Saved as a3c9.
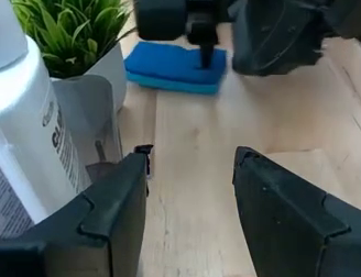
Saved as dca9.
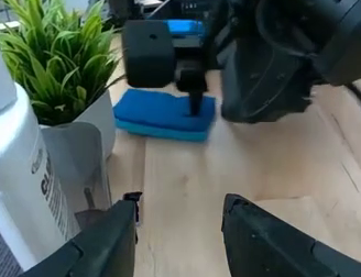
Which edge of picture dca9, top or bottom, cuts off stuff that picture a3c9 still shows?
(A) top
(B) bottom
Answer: B
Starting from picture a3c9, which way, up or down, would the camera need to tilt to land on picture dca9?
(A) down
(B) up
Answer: B
